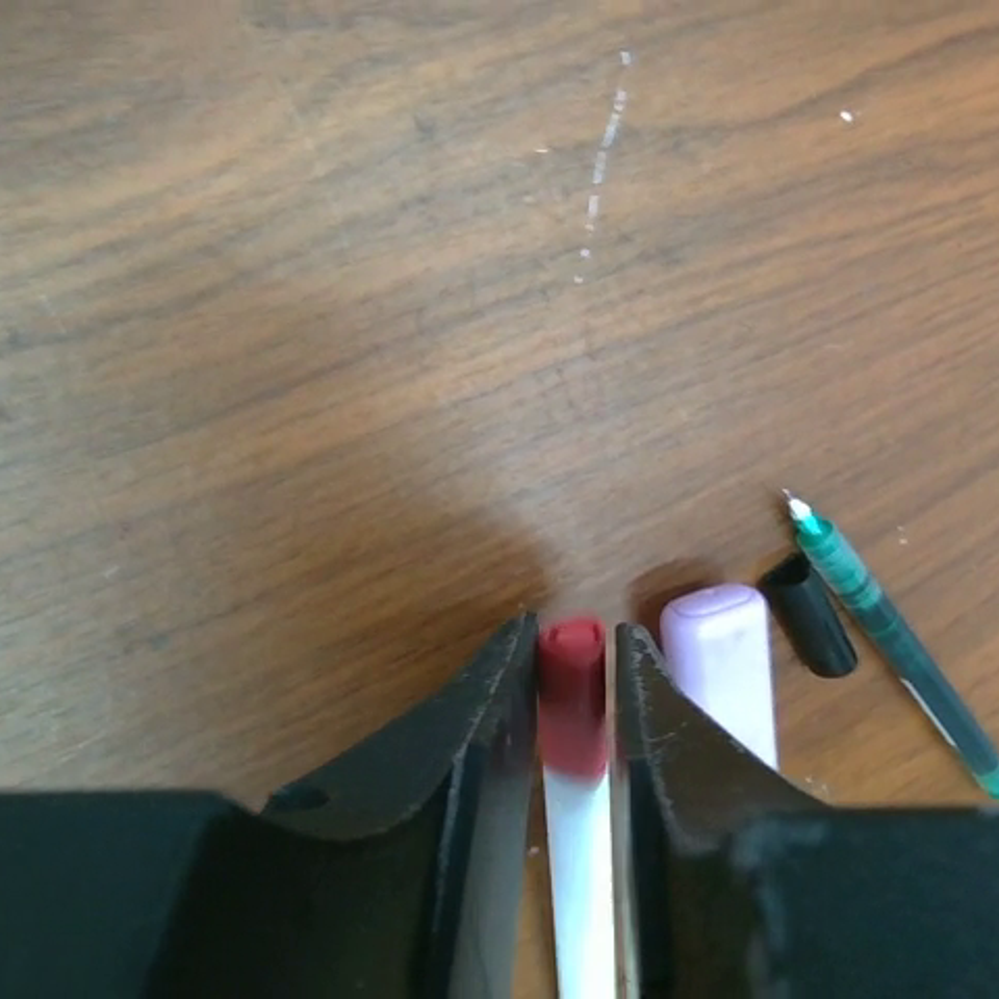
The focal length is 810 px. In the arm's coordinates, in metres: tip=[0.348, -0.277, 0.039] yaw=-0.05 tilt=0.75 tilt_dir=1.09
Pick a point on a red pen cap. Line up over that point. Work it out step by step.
Red pen cap: pixel (571, 646)
Where the gripper would land: (574, 640)
Offset right in the picture ≈ -0.003 m
Offset up in the picture ≈ 0.002 m
Picture right, in the arm's axes = (cos(yaw), sin(yaw)) = (cos(-0.05), sin(-0.05)) = (0.999, -0.050)
Picture up, in the arm's axes = (-sin(yaw), cos(yaw)) = (0.050, 0.999)
Move = offset right · picture right + offset up · picture up = -0.003 · (0.999, -0.050) + 0.002 · (0.050, 0.999) = (-0.003, 0.002) m
Target = tip + move = (0.348, -0.277) + (-0.003, 0.002) = (0.345, -0.275) m
Distance to move = √((-0.003)² + 0.002²) = 0.004 m
Lined up before the move (within 0.02 m)? 0.004 < 0.02, so yes
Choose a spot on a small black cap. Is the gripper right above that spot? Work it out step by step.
Small black cap: pixel (793, 587)
Where the gripper would land: (574, 640)
Offset right in the picture ≈ 0.059 m
Offset up in the picture ≈ 0.000 m
Picture right, in the arm's axes = (cos(yaw), sin(yaw)) = (cos(-0.05), sin(-0.05)) = (0.999, -0.050)
Picture up, in the arm's axes = (-sin(yaw), cos(yaw)) = (0.050, 0.999)
Move = offset right · picture right + offset up · picture up = 0.059 · (0.999, -0.050) + 0.000 · (0.050, 0.999) = (0.059, -0.003) m
Target = tip + move = (0.348, -0.277) + (0.059, -0.003) = (0.407, -0.280) m
Distance to move = √(0.059² + (-0.003)²) = 0.059 m
Lined up (within 0.02 m)? 0.059 ≥ 0.02, so no
